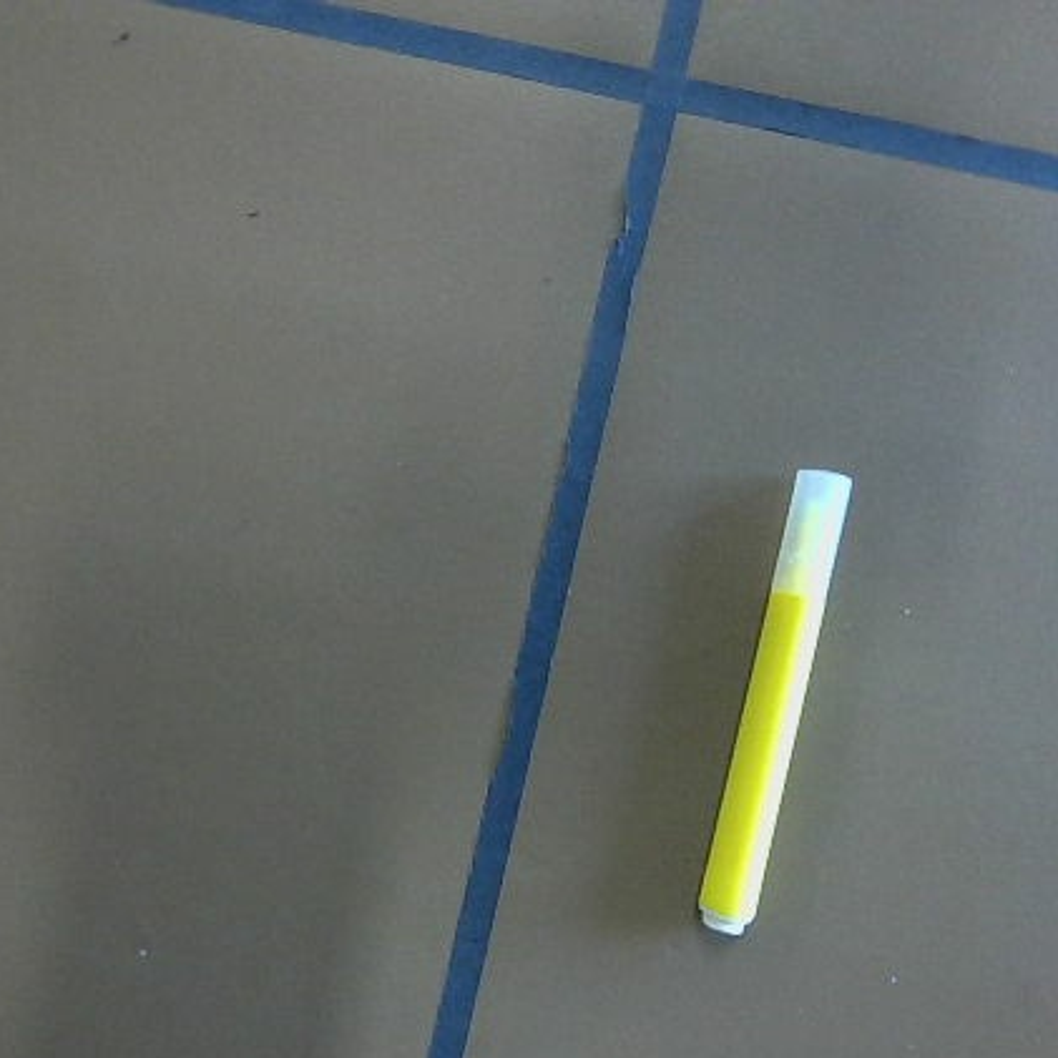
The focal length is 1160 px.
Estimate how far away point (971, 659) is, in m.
0.336
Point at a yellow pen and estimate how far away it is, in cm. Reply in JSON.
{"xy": [772, 717], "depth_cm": 32.7}
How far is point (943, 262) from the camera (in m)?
0.336
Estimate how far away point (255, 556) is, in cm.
34.1
